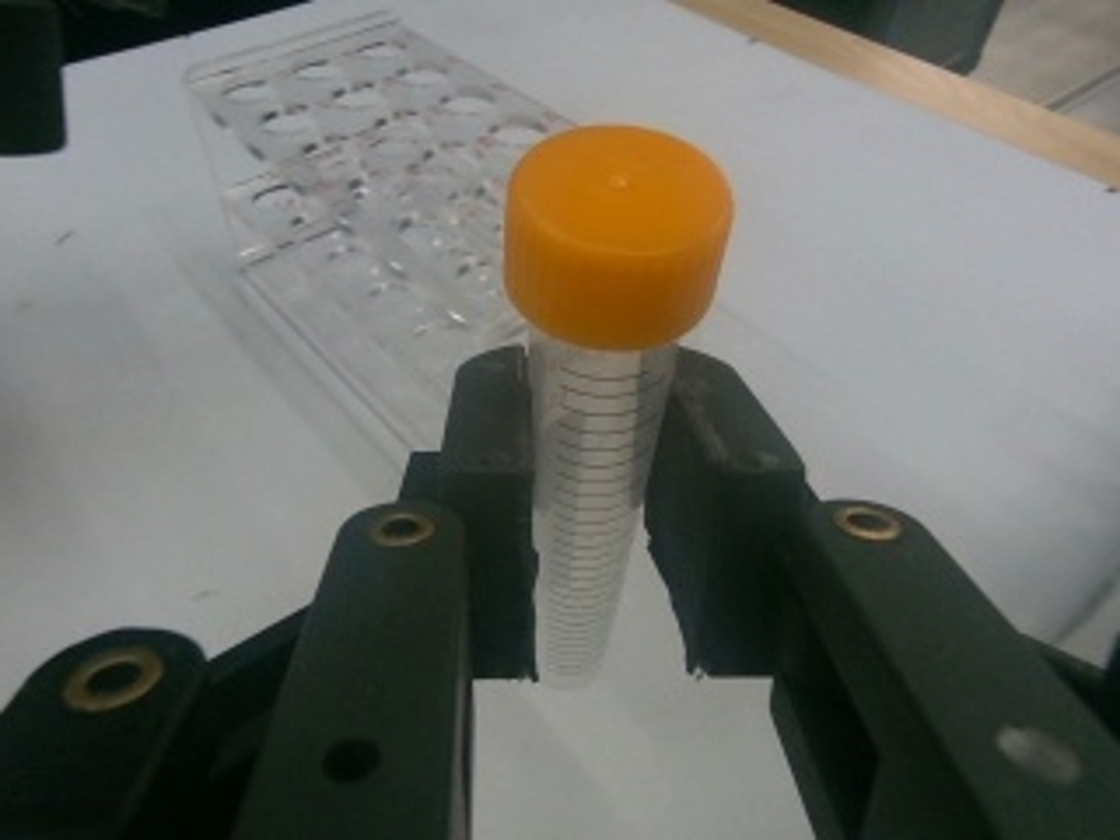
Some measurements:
**Exceeds 40 millimeters in width: the orange cap? True or false?**
False.

